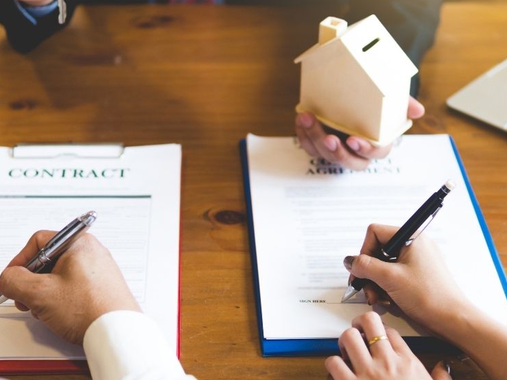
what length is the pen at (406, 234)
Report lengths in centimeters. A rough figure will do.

14 centimeters.

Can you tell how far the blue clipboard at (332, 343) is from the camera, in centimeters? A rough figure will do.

87 centimeters.

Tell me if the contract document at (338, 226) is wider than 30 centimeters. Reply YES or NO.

NO.

